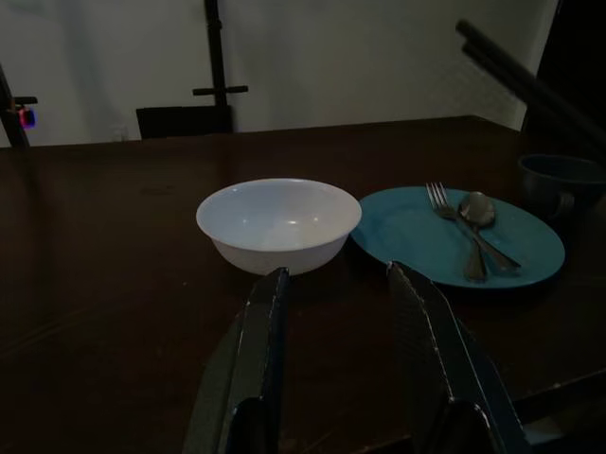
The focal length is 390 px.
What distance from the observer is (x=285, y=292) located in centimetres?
9.7

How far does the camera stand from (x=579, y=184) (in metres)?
0.386

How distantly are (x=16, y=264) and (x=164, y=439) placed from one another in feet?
0.866

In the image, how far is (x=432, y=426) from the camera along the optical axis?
0.071 meters

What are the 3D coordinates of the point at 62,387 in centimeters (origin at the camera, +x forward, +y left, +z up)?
(24.3, 15.3, -10.0)

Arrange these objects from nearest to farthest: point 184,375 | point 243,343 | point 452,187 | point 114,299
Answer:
point 243,343, point 184,375, point 114,299, point 452,187

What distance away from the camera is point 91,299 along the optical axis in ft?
1.050

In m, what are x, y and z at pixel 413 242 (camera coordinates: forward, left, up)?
(0.394, -0.109, -0.014)

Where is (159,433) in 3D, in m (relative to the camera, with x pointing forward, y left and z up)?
(0.215, 0.082, -0.114)

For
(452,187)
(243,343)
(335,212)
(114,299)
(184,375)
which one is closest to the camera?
(243,343)

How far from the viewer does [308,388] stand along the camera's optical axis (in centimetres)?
24.4

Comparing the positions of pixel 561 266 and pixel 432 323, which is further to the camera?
pixel 561 266

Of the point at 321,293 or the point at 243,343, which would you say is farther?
the point at 321,293

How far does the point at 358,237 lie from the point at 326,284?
0.066 m

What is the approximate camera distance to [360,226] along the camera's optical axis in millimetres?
399

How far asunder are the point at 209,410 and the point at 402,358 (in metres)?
0.048

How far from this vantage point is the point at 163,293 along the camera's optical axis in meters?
0.326

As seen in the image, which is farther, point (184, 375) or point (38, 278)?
point (38, 278)

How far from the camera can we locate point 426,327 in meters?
0.080

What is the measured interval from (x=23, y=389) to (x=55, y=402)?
0.087ft

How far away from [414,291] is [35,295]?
348mm

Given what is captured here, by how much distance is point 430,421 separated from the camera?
72 millimetres

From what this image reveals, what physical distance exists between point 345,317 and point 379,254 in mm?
82
